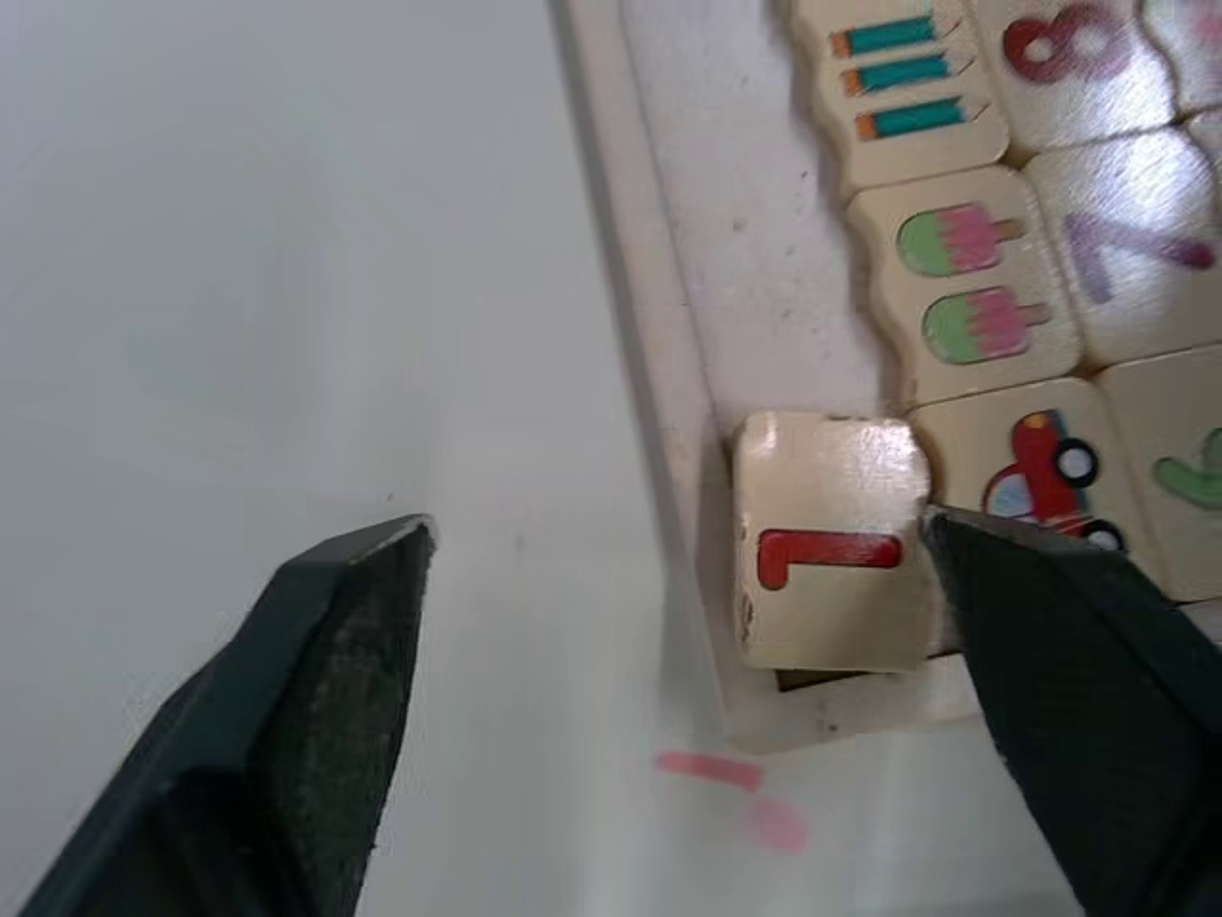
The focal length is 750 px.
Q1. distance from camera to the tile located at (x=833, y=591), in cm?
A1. I'd say 10.6cm.

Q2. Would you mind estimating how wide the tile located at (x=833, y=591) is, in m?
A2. roughly 0.026m

